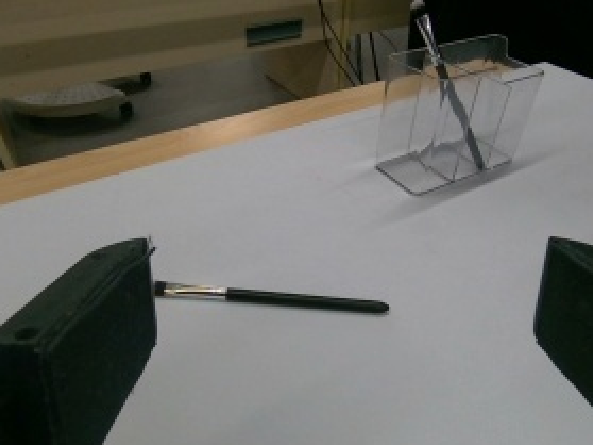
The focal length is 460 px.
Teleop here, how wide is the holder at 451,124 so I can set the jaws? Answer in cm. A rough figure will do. 13
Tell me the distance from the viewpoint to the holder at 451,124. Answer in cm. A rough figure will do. 36
